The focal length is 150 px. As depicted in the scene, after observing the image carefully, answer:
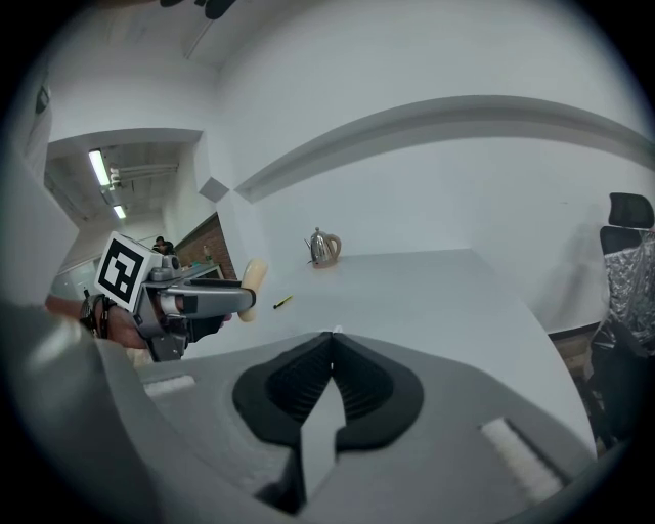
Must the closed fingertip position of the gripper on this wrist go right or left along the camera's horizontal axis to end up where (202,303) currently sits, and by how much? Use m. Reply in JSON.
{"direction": "left", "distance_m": 0.126}

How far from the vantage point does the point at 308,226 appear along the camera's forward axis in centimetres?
110.9

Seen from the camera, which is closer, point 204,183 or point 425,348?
point 425,348

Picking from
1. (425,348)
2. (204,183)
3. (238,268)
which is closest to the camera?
(425,348)

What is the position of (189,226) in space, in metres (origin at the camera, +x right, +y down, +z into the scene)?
(-2.593, -0.572, 2.257)

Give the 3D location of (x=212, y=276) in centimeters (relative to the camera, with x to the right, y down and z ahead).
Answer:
(-211.5, 34.3, 237.8)

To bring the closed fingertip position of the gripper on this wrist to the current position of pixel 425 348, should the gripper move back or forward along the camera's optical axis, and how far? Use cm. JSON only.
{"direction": "forward", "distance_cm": 14.9}

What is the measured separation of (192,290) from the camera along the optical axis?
0.419ft

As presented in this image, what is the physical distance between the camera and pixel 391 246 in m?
0.875

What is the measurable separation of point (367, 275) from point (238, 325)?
53.7cm

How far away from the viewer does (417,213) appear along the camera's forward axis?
75.0cm

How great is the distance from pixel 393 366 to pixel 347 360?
0.035 m

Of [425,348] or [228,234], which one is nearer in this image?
[425,348]

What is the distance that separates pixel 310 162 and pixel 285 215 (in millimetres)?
451

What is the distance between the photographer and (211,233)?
206.5cm

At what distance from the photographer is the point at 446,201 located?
2.155 feet

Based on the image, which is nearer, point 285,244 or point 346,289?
point 346,289

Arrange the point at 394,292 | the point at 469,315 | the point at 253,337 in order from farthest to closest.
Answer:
the point at 394,292 → the point at 253,337 → the point at 469,315

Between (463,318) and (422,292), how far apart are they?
0.161 m

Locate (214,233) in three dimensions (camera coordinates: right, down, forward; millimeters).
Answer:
(-1746, -359, 2005)

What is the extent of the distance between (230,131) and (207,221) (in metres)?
1.432

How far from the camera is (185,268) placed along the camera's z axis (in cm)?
275.1

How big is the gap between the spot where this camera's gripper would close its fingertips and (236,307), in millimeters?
108

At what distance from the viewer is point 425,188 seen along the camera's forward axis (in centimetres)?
68.9

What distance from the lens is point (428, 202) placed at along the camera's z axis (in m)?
0.704

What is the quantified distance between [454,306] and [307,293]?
0.507 metres

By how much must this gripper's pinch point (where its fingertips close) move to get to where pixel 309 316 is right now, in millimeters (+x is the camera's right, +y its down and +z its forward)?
(-57, 129, 351)
